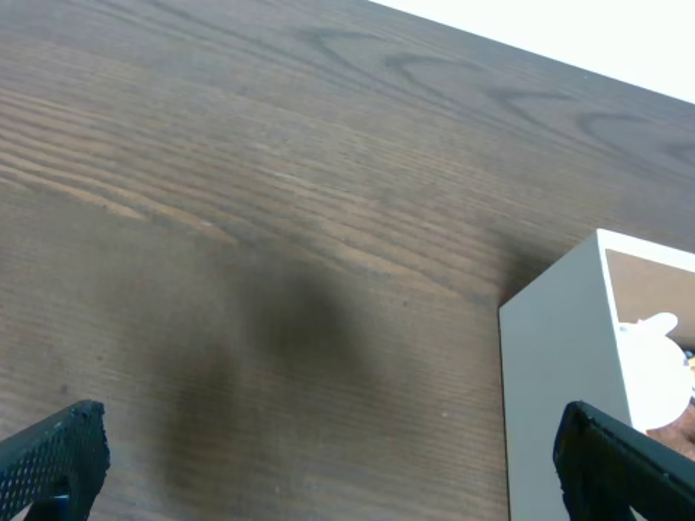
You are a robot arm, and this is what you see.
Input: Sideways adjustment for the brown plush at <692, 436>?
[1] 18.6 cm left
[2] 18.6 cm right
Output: 2
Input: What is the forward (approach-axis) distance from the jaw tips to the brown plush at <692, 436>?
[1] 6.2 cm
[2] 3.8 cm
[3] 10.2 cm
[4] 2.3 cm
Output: 3
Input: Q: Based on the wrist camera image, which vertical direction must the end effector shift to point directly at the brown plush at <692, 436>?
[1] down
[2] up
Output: 1
